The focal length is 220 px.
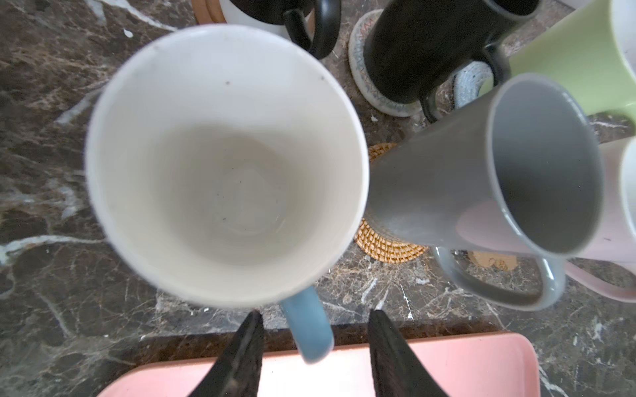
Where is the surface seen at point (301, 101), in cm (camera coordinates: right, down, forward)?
(-0.6, -3.8, 9.2)

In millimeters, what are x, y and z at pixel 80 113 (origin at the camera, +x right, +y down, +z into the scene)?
(-159, -54, 151)

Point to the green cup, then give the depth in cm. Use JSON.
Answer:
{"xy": [567, 62], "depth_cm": 17.5}

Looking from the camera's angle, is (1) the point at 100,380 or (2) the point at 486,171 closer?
(2) the point at 486,171

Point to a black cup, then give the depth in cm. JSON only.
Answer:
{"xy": [423, 51], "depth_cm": 16.6}

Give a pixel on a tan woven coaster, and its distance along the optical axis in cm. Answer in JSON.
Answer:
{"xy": [385, 245], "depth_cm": 20.2}

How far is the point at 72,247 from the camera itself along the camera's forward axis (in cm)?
14.2

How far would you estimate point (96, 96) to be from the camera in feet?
0.507

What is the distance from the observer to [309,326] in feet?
0.265

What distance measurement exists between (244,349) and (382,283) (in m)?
0.158

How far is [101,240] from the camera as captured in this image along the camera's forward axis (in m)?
0.147

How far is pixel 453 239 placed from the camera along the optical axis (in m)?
0.125

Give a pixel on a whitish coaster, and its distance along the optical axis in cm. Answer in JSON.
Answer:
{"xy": [361, 68], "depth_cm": 21.2}

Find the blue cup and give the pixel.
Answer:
(224, 164)

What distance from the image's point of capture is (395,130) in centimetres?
22.5

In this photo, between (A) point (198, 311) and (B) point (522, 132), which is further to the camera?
(A) point (198, 311)

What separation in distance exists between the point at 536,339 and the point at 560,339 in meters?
0.043

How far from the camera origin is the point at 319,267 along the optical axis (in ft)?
0.240

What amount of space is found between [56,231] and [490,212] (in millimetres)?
244

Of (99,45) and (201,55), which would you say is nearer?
(201,55)

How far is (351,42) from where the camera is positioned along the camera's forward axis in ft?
0.697

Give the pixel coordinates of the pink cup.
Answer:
(616, 220)

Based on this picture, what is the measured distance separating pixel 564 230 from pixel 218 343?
0.215 m
